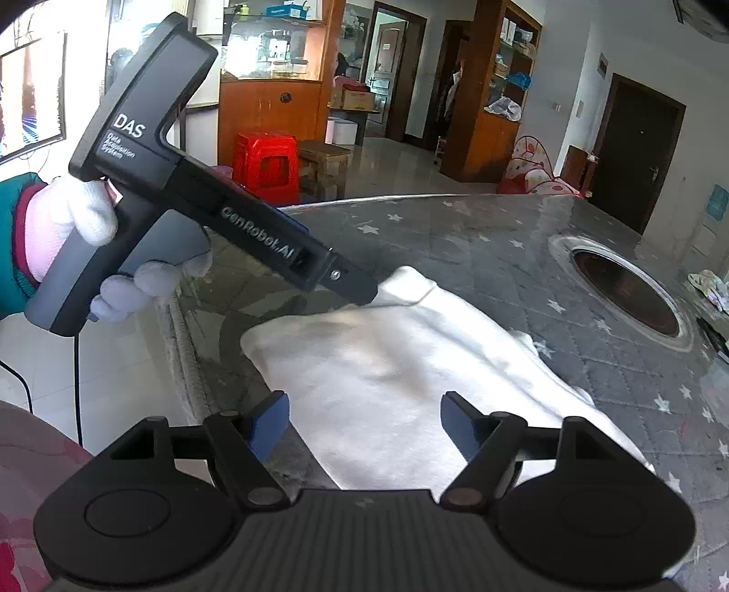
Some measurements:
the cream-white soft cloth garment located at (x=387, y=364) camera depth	20.6 cm
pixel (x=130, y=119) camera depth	10.2 cm
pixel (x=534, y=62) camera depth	270.3 cm
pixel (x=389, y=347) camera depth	21.5 cm
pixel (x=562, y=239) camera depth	53.7 cm
